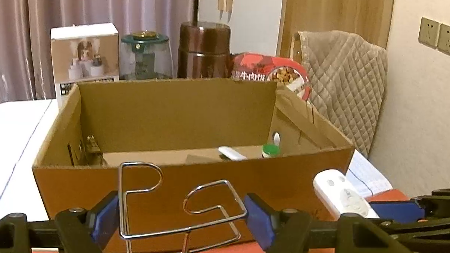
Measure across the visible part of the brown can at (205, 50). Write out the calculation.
True span ≈ 10.6 cm
Opposite edges: (179, 49), (229, 51)
Apparent span = √((229 - 179)² + (51 - 49)²) = 50 px
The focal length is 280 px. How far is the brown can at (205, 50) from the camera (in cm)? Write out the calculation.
Distance = focal length × true span / apparent span = 280 × 10.6 / 50 = 59.4 cm
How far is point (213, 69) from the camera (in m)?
0.565
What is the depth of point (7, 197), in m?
0.350
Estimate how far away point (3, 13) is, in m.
1.113
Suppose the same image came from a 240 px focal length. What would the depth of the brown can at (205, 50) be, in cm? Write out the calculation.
Distance = focal length × true span / apparent span = 240 × 10.6 / 50 = 50.9 cm
